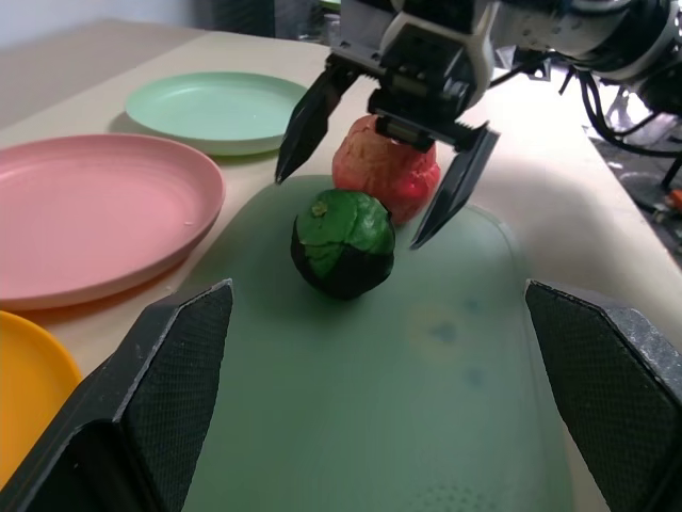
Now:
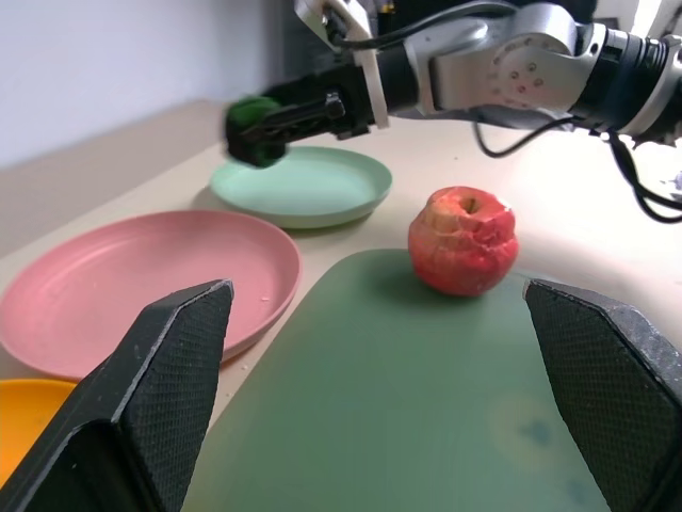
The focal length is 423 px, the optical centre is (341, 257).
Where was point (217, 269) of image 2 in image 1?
[140, 194]
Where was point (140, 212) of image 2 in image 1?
[48, 137]
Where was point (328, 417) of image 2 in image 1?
[254, 329]
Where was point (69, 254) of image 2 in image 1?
out of view
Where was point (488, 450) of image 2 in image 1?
[401, 351]
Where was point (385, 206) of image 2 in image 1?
hidden
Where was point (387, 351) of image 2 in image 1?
hidden
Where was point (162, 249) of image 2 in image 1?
[75, 174]
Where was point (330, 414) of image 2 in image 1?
[256, 326]
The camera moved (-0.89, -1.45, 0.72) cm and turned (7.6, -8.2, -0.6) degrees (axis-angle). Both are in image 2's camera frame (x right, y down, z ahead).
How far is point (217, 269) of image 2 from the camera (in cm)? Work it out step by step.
In image 1: (140, 194)
Lens distortion: small
Without the rotation = (140, 194) rotated by (-7.6, 8.2, 0.6) degrees = (212, 251)
Disparity in y = 251 - 269 = -18 px
Pixels from centre = 251 - 257 = -6 px
Depth = (focal length × move down - pixels from centre × move ahead) / disparity = (423 × (-1.45) - (-6) × 0.72) / (-18) = (-613.35 - (-4.32)) / (-18) = -609.03 / (-18) = 33.8 cm
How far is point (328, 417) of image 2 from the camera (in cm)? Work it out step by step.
In image 1: (254, 329)
Lens distortion: small
Without the rotation = (254, 329) rotated by (-7.6, 8.2, 0.6) degrees = (313, 386)
Disparity in y = 386 - 417 = -31 px
Pixels from centre = 386 - 257 = 129 px
Depth = (focal length × move down - pixels from centre × move ahead) / disparity = (423 × (-1.45) - 129 × 0.72) / (-31) = (-613.35 - 92.88) / (-31) = -706.23 / (-31) = 22.8 cm
